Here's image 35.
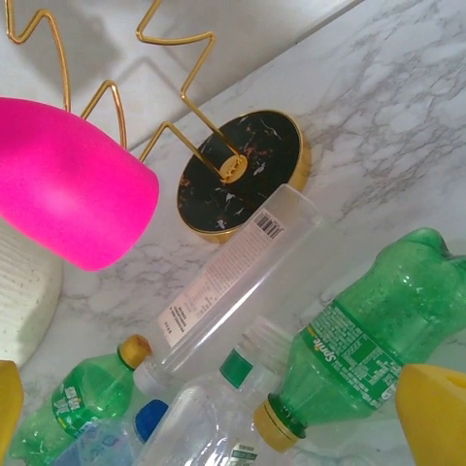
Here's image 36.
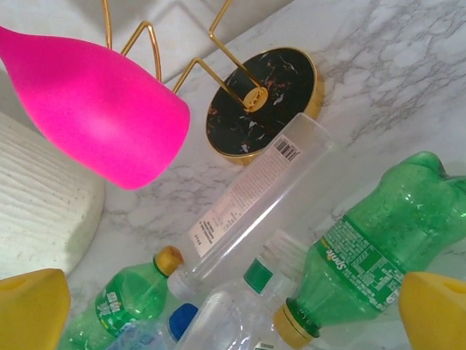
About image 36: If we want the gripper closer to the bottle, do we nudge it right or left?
right
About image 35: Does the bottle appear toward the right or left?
right
